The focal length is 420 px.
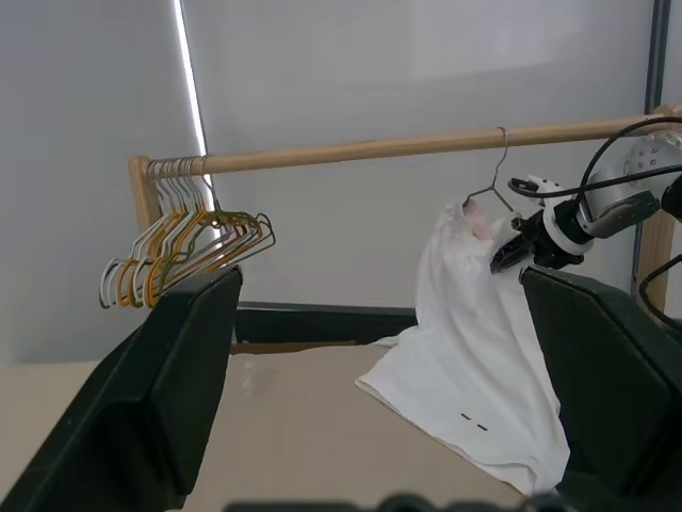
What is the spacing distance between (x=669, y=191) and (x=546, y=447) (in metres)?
0.269

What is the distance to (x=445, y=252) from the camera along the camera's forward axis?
610mm

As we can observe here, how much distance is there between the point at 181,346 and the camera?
68 millimetres

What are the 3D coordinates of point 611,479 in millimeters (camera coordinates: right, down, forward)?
(47, 39, 71)

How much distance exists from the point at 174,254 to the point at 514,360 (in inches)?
19.35

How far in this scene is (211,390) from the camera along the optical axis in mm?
83

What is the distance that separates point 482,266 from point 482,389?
0.528ft

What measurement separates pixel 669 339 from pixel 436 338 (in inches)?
21.91

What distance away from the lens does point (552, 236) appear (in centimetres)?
45.2

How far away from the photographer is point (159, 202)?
0.688 meters

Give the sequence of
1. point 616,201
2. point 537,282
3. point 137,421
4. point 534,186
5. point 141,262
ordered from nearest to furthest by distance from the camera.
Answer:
point 137,421
point 537,282
point 616,201
point 534,186
point 141,262

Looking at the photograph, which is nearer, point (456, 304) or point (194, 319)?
point (194, 319)

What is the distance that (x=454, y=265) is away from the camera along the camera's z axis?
0.595 meters

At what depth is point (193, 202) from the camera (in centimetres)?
69.2

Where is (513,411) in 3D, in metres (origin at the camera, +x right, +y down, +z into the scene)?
(0.200, 0.177, 0.470)

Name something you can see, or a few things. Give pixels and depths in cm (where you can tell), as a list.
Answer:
- thin wire hanger [492, 187]
- shorts [470, 341]: 55.8 cm
- wooden rail [373, 147]: 66.8 cm

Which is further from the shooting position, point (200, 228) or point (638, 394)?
point (200, 228)

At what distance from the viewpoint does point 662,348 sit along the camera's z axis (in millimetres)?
65
